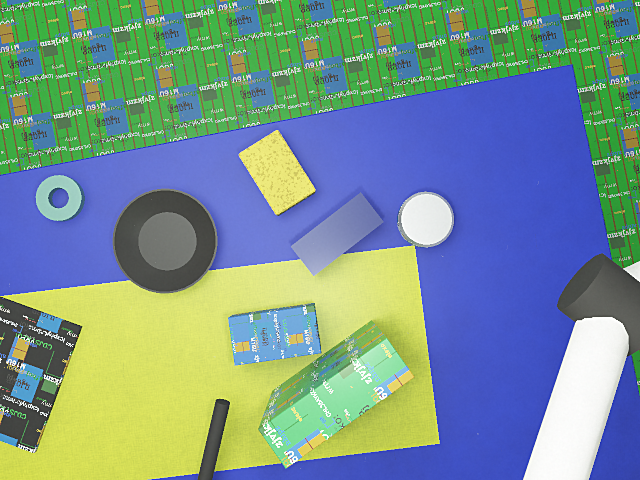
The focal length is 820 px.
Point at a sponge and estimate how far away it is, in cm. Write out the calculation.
Location: (277, 173)
Edges: (258, 142), (296, 203)
Span in the image = sqrt((296 - 258)^2 + (203 - 142)^2) = 72 px
True span ≈ 11.0 cm
Depth = focal length * true span / span in the image = 820 * 11.0 / 72 = 125.3 cm
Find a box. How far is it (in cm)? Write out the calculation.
Location: (274, 334)
Edges: (231, 340), (317, 328)
Span in the image = sqrt((317 - 231)^2 + (340 - 328)^2) = 87 px
True span ≈ 12.8 cm
Depth = focal length * true span / span in the image = 820 * 12.8 / 87 = 120.6 cm
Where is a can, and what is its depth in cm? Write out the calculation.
Location: (425, 219)
Edges: (397, 220), (453, 220)
Span in the image = 453 - 397 = 56 px
True span ≈ 8.5 cm
Depth = focal length * true span / span in the image = 820 * 8.5 / 56 = 124.5 cm
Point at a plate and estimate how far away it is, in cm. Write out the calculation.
Location: (165, 241)
Edges: (113, 235), (216, 246)
Span in the image = sqrt((216 - 113)^2 + (246 - 235)^2) = 104 px
True span ≈ 16.0 cm
Depth = focal length * true span / span in the image = 820 * 16.0 / 104 = 126.2 cm
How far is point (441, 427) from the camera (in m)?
1.27
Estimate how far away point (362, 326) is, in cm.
127.7
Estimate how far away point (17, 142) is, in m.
2.14
